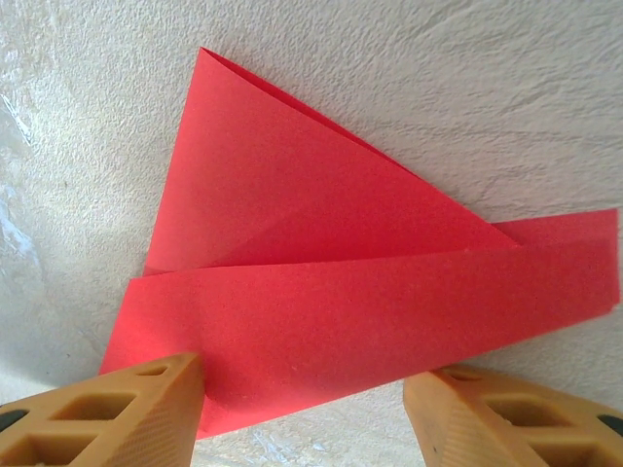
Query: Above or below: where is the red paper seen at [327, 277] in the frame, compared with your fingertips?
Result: above
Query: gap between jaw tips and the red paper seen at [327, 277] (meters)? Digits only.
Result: 0.031
